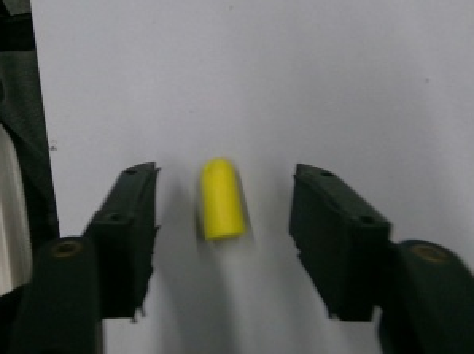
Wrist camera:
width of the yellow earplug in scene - 11 mm
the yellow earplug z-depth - 102 mm
